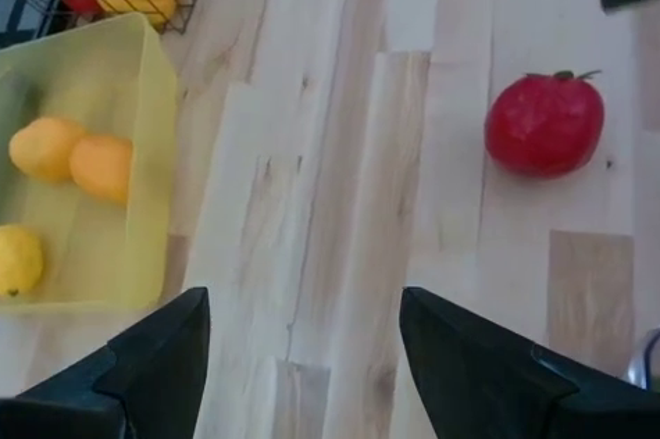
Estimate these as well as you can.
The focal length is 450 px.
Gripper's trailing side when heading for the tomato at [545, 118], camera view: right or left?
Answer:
Left.
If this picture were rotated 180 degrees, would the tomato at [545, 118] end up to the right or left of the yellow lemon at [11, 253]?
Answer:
Left.
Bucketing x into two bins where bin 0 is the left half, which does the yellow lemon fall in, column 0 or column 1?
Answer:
Column 0.
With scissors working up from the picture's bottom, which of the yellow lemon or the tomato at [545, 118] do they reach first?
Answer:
The yellow lemon.
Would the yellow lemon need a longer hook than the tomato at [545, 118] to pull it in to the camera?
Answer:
Yes.
